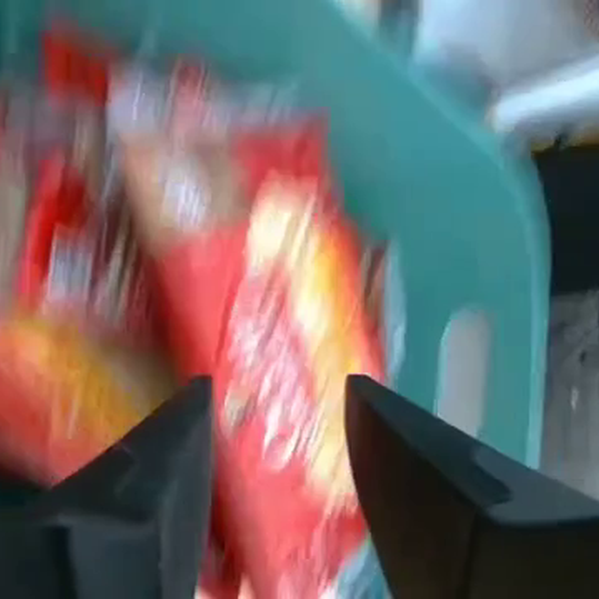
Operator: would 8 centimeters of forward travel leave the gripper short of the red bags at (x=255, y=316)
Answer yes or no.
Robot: No
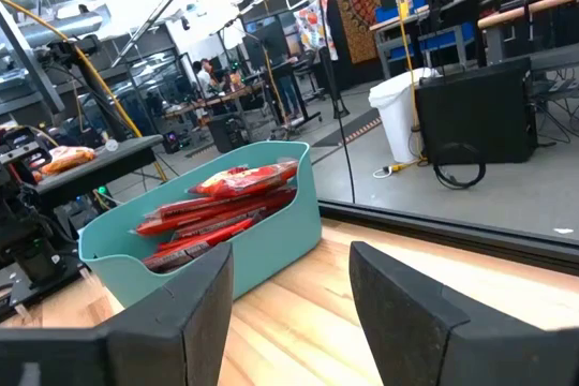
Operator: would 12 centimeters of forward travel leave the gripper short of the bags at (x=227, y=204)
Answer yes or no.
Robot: Yes
